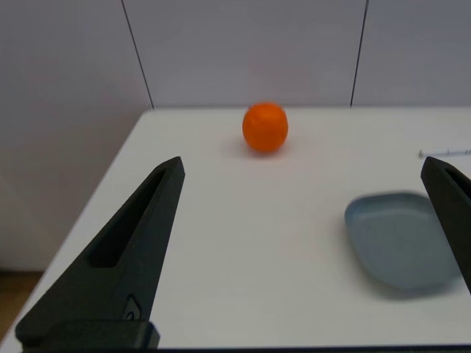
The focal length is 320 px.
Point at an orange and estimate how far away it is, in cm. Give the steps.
Pixel: (264, 127)
Opposite edges: (265, 102), (265, 153)
Size in the image = 153 − 102 = 51 px
Actual size ≈ 7.9 cm
Depth = focal length × actual size / size in the image = 320 × 7.9 / 51 = 49.6 cm
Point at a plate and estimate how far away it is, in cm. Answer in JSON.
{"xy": [399, 239], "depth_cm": 38.2}
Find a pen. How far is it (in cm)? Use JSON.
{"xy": [458, 152], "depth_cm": 52.0}
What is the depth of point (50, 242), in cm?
90.8
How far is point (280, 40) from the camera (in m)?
0.55
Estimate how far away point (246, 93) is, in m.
0.62
